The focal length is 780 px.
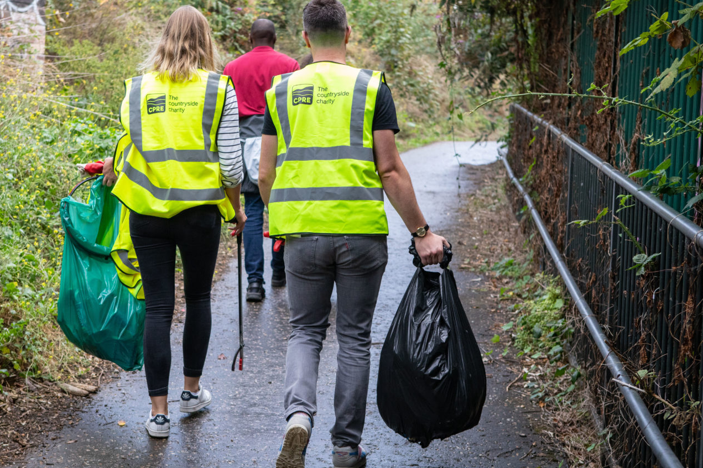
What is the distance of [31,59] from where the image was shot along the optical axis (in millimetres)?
8886

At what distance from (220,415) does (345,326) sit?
3.67 ft

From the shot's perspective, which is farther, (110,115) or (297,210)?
(110,115)

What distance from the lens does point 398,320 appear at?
3416 millimetres

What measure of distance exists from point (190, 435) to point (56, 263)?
227 cm

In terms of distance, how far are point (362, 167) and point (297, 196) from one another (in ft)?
1.00

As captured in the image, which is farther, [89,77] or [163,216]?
[89,77]

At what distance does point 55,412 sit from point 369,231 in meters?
2.05

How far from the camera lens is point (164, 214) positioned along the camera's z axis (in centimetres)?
364

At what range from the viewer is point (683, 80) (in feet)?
10.6

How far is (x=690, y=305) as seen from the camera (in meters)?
2.41

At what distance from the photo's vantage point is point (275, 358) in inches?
198

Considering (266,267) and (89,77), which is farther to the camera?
(89,77)

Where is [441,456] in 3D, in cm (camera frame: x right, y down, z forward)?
(43, 106, 376)

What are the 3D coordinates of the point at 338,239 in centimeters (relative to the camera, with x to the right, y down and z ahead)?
(-5, 2, 331)

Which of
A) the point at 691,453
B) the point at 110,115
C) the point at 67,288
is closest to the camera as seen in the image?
the point at 691,453

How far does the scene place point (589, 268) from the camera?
4082 mm

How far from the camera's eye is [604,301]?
12.0 feet

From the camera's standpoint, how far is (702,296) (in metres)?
2.33

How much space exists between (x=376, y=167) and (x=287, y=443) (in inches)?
47.7

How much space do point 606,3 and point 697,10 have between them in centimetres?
185

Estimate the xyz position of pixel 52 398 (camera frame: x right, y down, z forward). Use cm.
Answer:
(-163, 90, 423)

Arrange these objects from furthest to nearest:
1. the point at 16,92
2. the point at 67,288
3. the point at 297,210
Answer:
the point at 16,92 → the point at 67,288 → the point at 297,210
